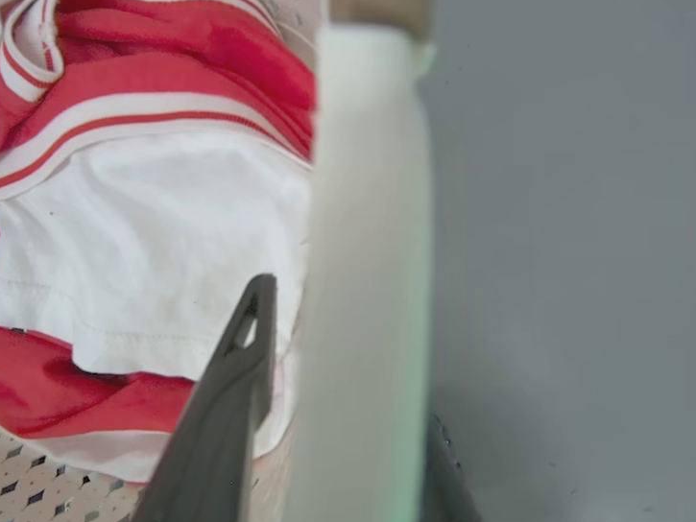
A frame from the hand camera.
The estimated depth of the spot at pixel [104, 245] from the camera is 16 cm.
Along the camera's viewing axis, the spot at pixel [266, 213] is 17 cm out.
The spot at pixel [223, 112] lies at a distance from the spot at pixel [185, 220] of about 4 cm.
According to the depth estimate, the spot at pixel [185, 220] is 16 cm from the camera.
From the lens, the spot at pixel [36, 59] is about 16 cm away.
